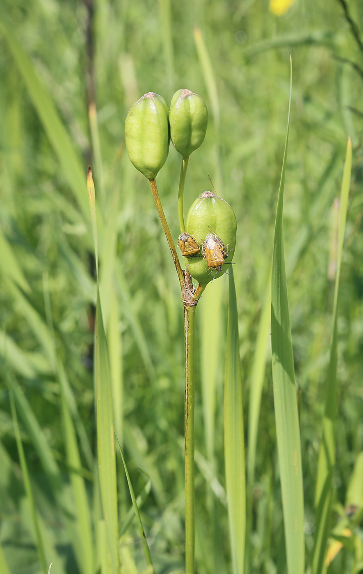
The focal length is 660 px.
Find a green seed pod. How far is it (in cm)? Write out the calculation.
Location: (211, 236)
Edge pixels: (208, 282), (212, 192)
Span in pixels = sqrt((212 - 208)**2 + (282 - 192)**2) = 90 px
True span ~ 2.9 cm
Distance from the camera = focal length * true span / span in pixels = 660 * 2.9 / 90 = 21.3 cm
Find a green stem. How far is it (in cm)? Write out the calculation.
Location: (167, 231)
Edge pixels: (151, 179), (183, 283)
Span in pixels = sqrt((183 - 151)**2 + (283 - 179)**2) = 109 px
True span ~ 3.7 cm
Distance from the camera = focal length * true span / span in pixels = 660 * 3.7 / 109 = 22.4 cm
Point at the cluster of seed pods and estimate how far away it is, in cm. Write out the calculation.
Location: (152, 156)
Edge pixels: (152, 93), (219, 275)
Span in pixels = sqrt((219 - 152)**2 + (275 - 93)**2) = 194 px
True span ~ 6.6 cm
Distance from the camera = focal length * true span / span in pixels = 660 * 6.6 / 194 = 22.5 cm
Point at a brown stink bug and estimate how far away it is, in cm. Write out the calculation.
Location: (214, 251)
Edge pixels: (210, 233), (218, 271)
Span in pixels = sqrt((218 - 210)**2 + (271 - 233)**2) = 39 px
True span ~ 1.3 cm
Distance from the camera = focal length * true span / span in pixels = 660 * 1.3 / 39 = 22.0 cm
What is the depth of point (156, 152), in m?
0.22
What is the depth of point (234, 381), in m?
0.25
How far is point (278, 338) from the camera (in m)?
0.25
